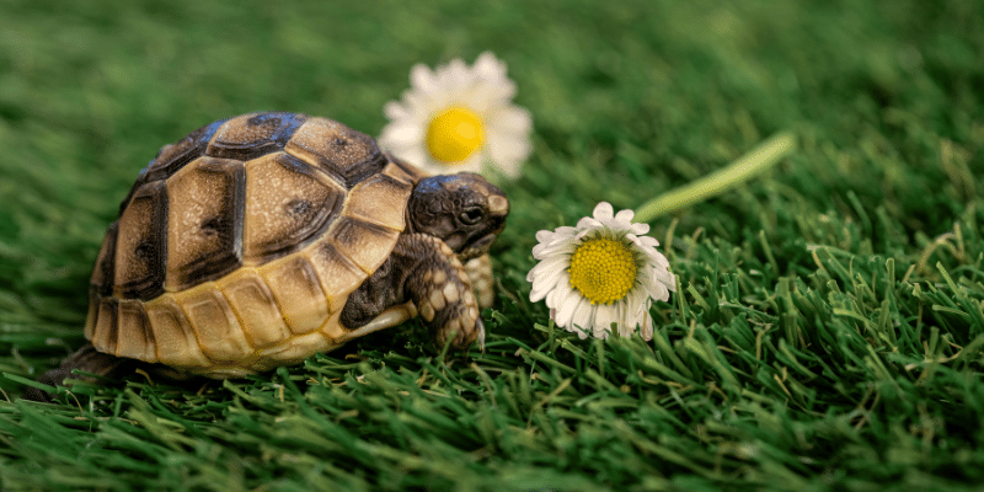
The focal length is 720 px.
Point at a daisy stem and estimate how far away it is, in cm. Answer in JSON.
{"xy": [720, 178], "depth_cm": 10.9}
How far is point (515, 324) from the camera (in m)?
0.09
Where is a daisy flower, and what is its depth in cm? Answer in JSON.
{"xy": [459, 119], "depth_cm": 12.0}
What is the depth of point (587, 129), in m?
0.14
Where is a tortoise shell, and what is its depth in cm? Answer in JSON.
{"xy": [245, 245], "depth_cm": 8.3}
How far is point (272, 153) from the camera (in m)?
0.09
